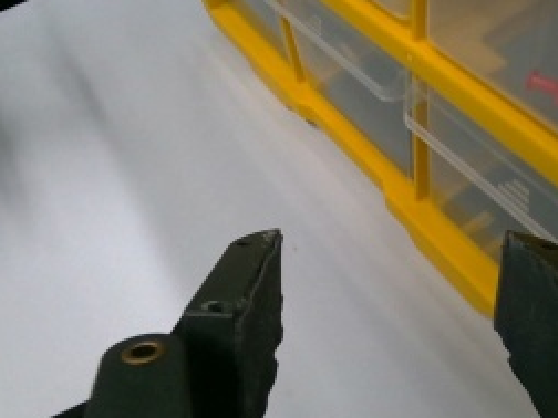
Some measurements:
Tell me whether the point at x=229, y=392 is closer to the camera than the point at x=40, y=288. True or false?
true
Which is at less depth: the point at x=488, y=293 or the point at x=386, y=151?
point at x=488, y=293
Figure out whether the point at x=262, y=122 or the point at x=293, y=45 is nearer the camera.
point at x=293, y=45
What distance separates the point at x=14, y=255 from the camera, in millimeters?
333
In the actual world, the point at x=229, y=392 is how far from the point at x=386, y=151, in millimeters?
207
